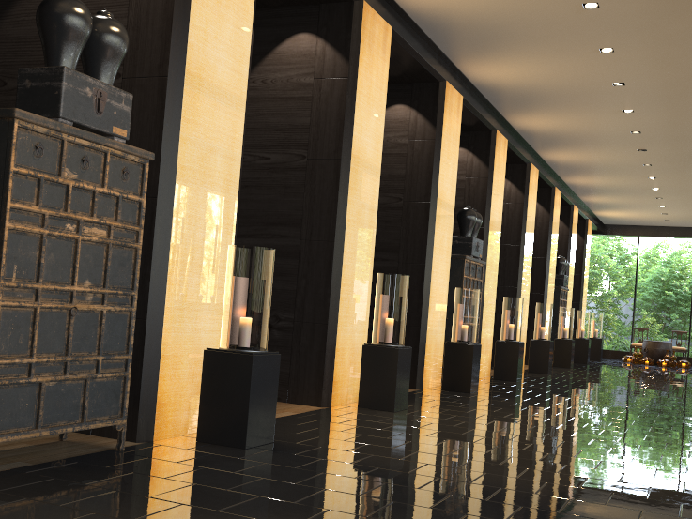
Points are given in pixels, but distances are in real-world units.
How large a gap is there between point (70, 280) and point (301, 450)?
2.02 metres

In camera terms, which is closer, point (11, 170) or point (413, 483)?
point (11, 170)

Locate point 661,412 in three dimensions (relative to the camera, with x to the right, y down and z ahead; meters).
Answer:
(4.00, 1.94, 10.49)

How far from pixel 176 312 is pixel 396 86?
21.3ft

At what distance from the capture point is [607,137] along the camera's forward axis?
48.7 feet

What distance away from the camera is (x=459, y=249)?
1272cm

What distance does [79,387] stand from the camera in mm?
4911

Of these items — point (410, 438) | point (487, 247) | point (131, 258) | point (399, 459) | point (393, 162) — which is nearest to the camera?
point (131, 258)

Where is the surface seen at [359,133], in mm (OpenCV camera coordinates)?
(136, -1303, 8659)

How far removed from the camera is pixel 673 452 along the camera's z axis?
7077 mm

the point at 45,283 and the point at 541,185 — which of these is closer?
the point at 45,283

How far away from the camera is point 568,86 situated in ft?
39.0

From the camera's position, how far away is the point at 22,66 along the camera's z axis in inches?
247

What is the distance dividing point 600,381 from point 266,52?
9.70 m

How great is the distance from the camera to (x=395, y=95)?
11.4m

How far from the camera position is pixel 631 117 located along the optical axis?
13329 millimetres

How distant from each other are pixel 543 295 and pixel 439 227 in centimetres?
849

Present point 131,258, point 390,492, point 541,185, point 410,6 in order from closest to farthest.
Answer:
1. point 390,492
2. point 131,258
3. point 410,6
4. point 541,185

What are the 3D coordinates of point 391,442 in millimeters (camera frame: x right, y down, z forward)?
(350, 1423, 6421)

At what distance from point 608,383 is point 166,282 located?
11351 mm

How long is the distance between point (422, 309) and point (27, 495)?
24.7 feet

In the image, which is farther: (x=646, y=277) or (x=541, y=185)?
(x=646, y=277)

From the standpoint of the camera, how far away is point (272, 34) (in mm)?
8864
